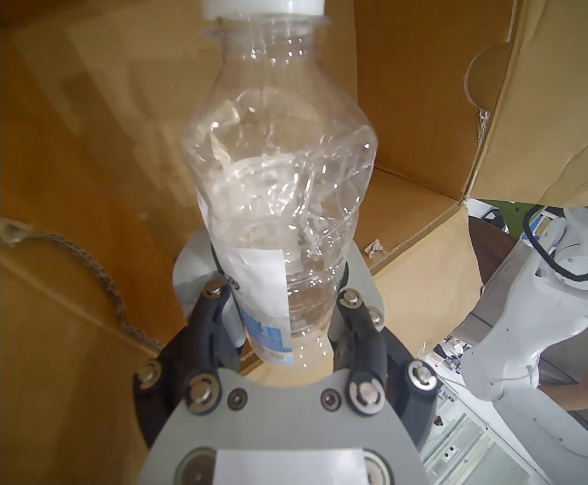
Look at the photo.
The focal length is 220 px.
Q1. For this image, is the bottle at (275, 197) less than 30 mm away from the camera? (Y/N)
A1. N.

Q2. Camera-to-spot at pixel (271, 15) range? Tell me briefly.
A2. The camera is 52 mm from the spot at pixel (271, 15).

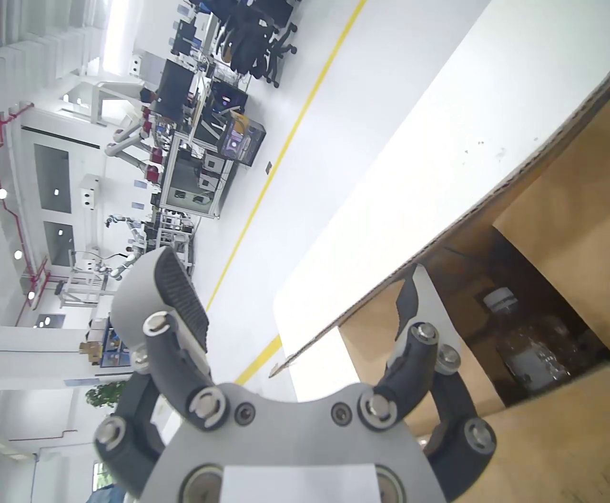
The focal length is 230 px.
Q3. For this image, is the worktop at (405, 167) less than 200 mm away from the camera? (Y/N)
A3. N.

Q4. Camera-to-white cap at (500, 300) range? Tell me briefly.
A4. The camera is 241 mm from the white cap at (500, 300).

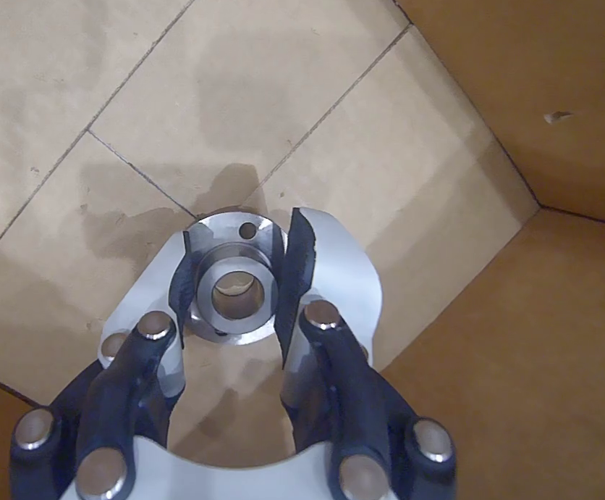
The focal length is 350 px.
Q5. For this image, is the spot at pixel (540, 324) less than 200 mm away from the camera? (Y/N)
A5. Y.

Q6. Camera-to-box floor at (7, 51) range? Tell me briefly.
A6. The camera is 94 mm from the box floor at (7, 51).

